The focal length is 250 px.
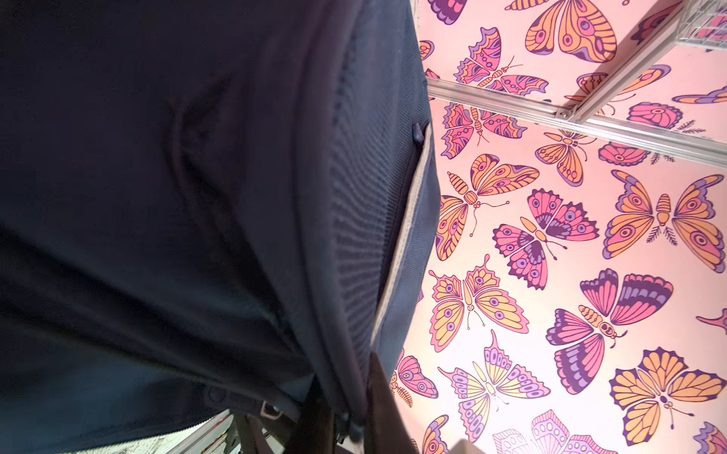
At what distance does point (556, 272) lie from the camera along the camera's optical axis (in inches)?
25.02

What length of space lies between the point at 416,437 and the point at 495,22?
93.3cm

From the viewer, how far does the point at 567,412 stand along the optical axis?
59.7 centimetres

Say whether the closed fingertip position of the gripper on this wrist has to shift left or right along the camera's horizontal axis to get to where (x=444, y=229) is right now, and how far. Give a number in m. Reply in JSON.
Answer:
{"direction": "right", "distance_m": 0.269}

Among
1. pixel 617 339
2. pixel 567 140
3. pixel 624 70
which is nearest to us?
pixel 624 70

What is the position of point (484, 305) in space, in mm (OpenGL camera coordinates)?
(355, -207, -668)

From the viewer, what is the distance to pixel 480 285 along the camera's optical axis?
0.676 m

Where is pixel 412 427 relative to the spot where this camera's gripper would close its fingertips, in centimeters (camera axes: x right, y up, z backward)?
(16.9, -46.2, -58.2)

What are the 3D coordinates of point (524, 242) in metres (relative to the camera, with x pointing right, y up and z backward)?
(0.456, -0.051, -0.662)

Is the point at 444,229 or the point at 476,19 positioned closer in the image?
the point at 476,19

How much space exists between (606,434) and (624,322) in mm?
238

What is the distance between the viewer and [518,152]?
692 millimetres

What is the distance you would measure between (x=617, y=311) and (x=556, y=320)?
0.415 ft

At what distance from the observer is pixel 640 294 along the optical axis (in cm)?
58.8

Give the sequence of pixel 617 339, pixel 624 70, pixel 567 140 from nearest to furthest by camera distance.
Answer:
1. pixel 624 70
2. pixel 617 339
3. pixel 567 140

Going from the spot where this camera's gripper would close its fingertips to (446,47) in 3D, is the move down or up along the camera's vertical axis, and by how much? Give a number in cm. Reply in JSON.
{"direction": "up", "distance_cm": 45.0}

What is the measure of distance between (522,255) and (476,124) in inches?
14.17

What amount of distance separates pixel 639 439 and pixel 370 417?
2.930 feet

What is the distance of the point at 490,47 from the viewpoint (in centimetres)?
57.5

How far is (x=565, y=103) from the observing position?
639 millimetres

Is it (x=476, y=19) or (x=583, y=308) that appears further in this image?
(x=583, y=308)

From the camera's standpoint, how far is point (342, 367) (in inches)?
2.78

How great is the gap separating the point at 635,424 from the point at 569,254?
0.358 metres

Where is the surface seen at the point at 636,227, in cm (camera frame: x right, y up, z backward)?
(68.4, -1.4, -60.5)

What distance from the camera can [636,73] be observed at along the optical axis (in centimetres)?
46.5

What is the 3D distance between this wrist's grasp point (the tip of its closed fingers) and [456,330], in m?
0.686

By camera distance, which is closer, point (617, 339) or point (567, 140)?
point (617, 339)
